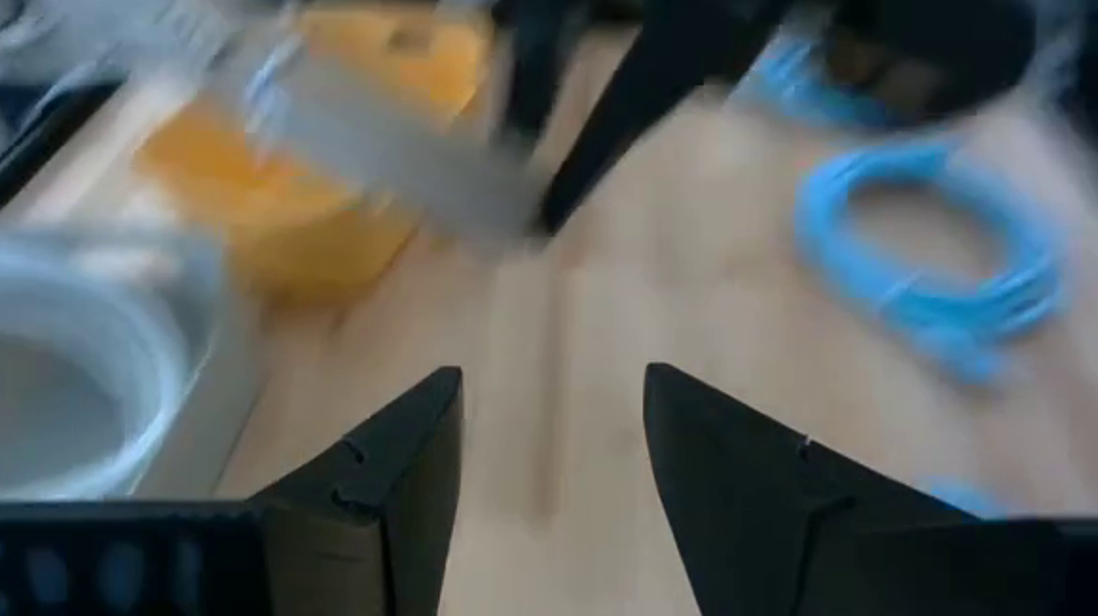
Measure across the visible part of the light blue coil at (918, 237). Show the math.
Actual span: about 14.1 cm
Edges: (826, 165), (1030, 325)
Span in pixels = sqrt((1030 - 826)^2 + (325 - 165)^2) = 259 px
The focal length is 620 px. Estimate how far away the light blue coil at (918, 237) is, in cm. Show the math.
Depth = focal length * actual span / span in pixels = 620 * 14.1 / 259 = 33.8 cm
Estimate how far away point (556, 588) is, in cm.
24.8
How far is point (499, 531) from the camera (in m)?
0.27
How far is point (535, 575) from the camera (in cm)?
25.2
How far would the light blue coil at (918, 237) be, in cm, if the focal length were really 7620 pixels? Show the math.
Depth = focal length * actual span / span in pixels = 7620 * 14.1 / 259 = 414.8 cm
